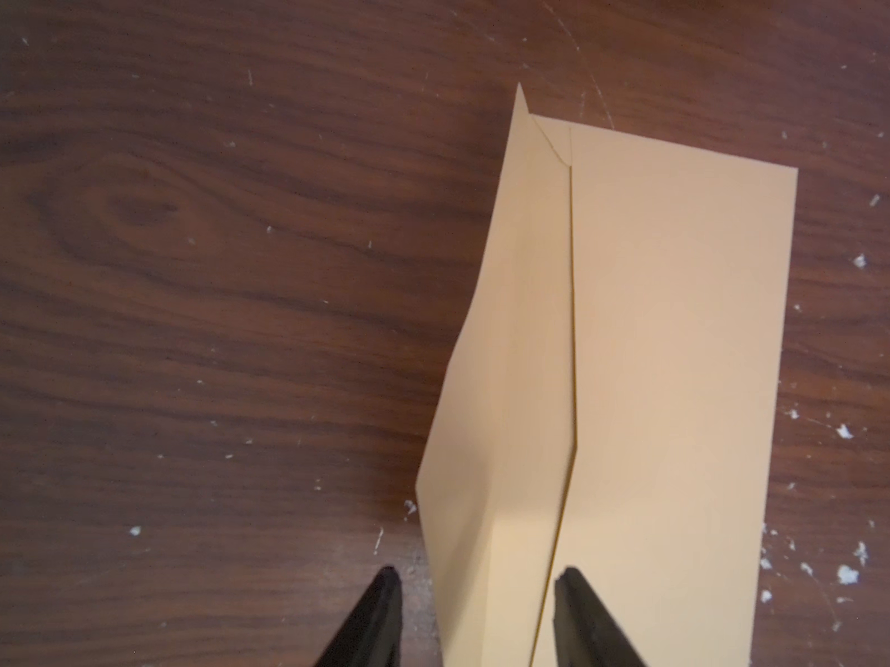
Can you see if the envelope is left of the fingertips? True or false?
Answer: False
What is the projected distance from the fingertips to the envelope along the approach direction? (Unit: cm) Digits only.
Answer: 4
